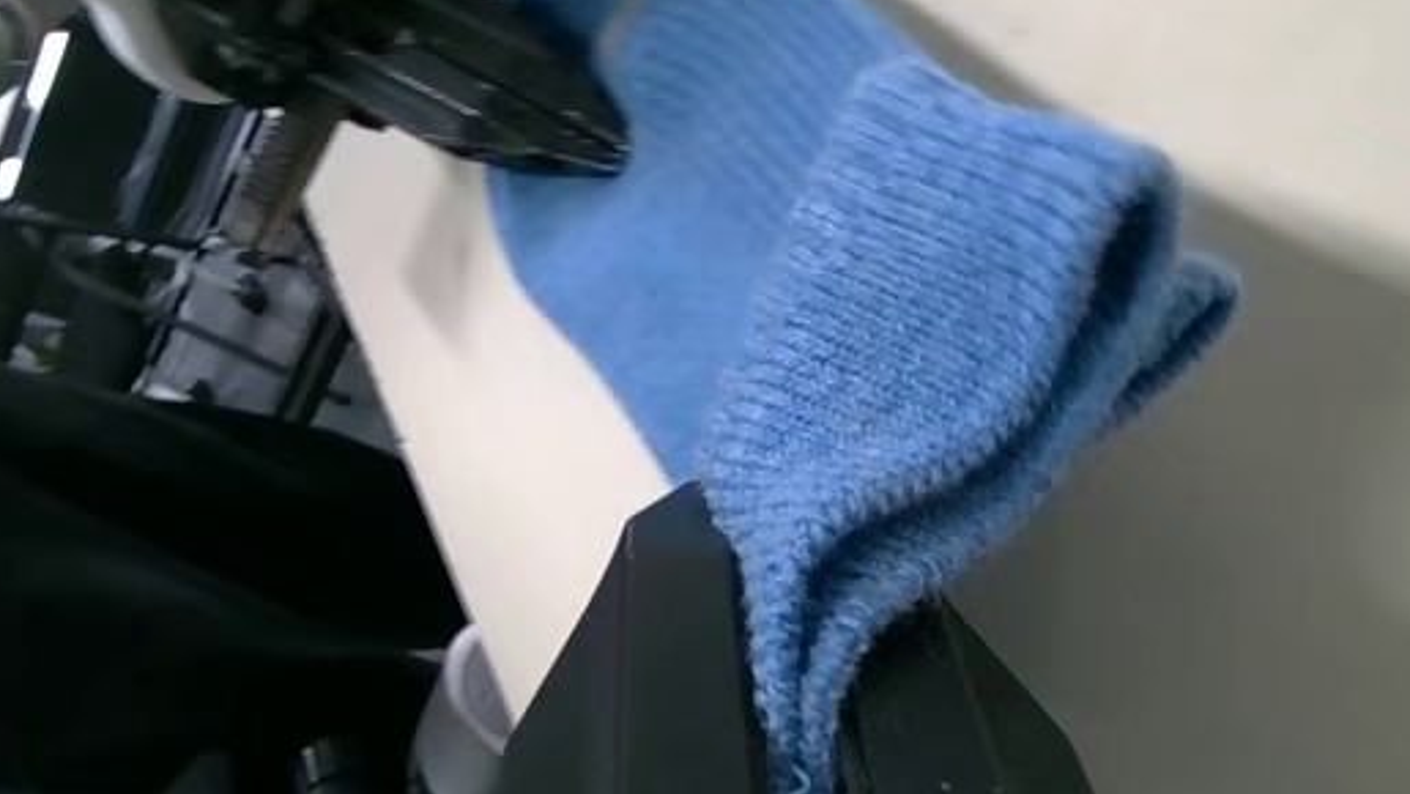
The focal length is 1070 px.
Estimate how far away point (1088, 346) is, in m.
0.077
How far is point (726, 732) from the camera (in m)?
0.062
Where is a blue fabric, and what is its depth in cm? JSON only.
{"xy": [866, 288], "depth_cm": 8.5}
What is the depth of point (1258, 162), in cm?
11.8
